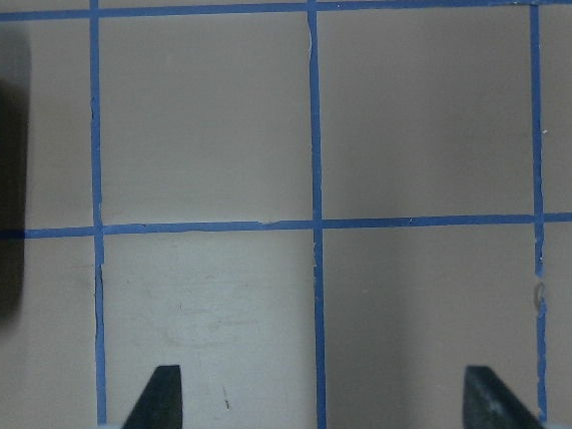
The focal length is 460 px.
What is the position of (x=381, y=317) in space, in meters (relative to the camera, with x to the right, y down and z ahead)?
(0.103, 0.111, 0.505)

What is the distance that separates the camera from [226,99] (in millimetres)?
504

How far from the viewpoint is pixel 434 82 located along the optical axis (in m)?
0.505

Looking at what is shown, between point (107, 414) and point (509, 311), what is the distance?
450mm

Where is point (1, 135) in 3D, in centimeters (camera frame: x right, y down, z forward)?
(-31.1, -8.6, 50.4)

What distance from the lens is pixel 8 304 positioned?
0.504m

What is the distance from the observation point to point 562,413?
0.507 metres

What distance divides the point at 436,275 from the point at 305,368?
0.174m

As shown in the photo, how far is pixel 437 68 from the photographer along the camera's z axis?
0.505m

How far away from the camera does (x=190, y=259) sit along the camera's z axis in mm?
505

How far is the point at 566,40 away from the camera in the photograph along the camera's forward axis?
505mm

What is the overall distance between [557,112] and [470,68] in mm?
106

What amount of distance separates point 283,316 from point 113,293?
0.187 meters

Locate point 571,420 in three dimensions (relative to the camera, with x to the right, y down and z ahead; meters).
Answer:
(0.311, 0.224, 0.507)

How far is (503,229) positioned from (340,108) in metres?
0.220

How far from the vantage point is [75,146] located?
504 millimetres

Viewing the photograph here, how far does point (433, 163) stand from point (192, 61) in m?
0.284

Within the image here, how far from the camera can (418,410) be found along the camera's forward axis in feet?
1.659
